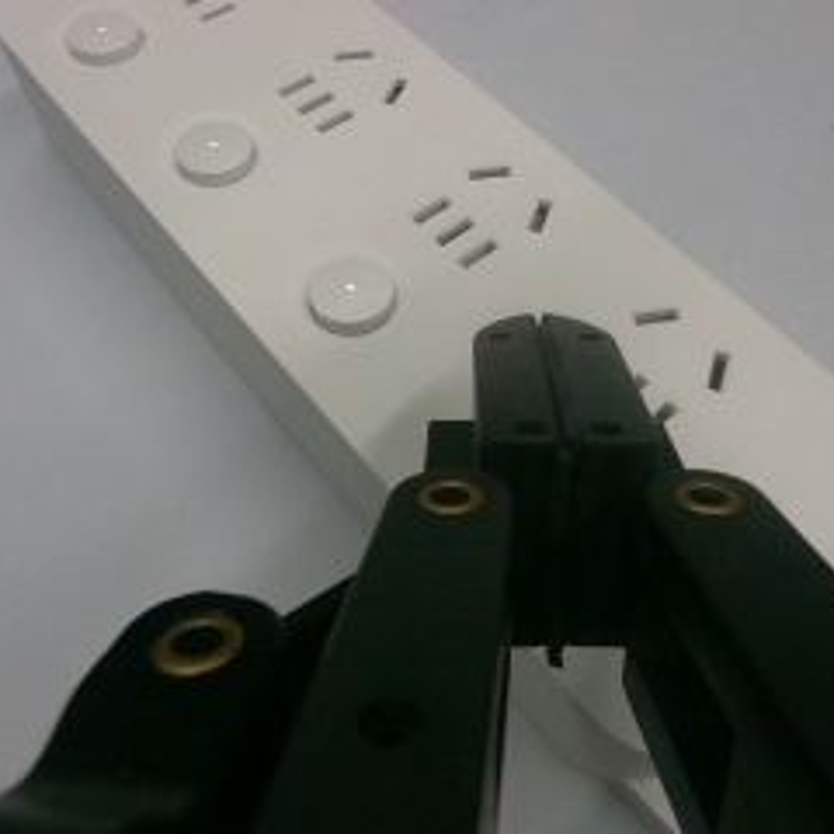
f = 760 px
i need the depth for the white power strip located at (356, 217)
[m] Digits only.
0.135
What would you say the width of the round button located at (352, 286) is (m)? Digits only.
0.014
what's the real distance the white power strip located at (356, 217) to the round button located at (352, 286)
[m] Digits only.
0.017
